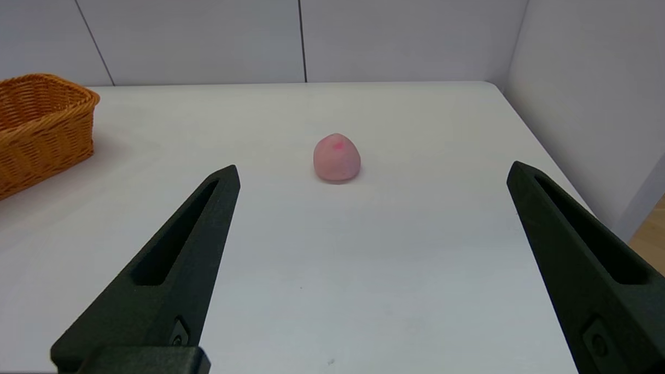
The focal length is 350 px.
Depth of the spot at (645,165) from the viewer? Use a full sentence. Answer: The distance from the camera to the spot at (645,165) is 0.36 m.
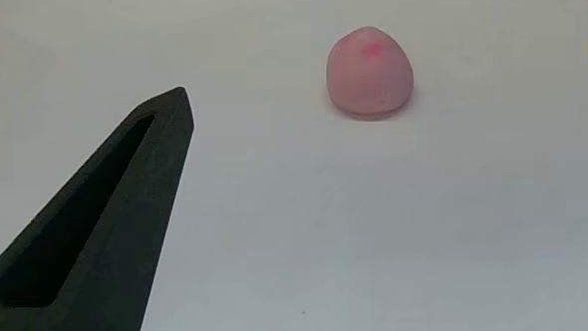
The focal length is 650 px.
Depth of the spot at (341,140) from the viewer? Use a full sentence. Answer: The distance from the camera to the spot at (341,140) is 0.41 m.
